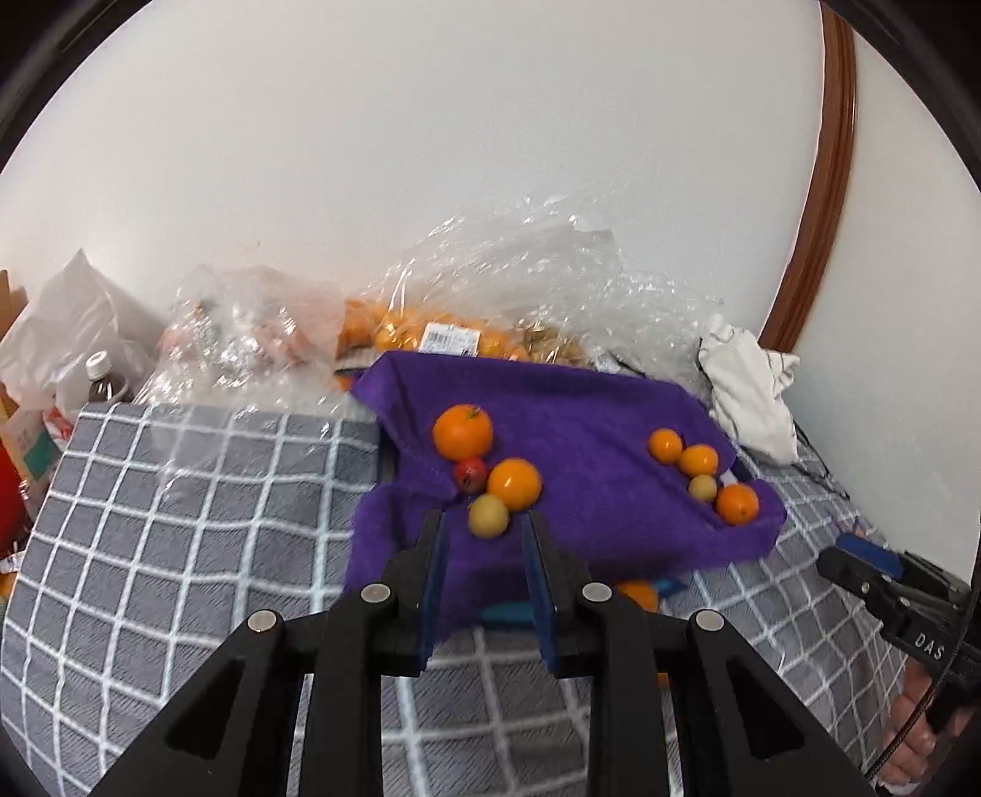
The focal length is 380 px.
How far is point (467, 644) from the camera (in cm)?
17.2
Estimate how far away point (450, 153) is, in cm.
34.7
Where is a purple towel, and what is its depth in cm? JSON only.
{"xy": [583, 429], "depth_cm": 34.2}
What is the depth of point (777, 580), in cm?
23.2
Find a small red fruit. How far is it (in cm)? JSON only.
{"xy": [470, 474], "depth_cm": 24.4}
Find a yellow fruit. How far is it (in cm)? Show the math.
Pixel: (488, 517)
Edge pixels: (488, 493), (488, 538)
Size in pixels = 538 − 493 = 45 px
True size ≈ 2.7 cm
Depth = focal length × true size ÷ size in pixels = 380 × 2.7 ÷ 45 = 22.8 cm
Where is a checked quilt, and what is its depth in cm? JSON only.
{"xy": [183, 522], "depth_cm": 17.7}
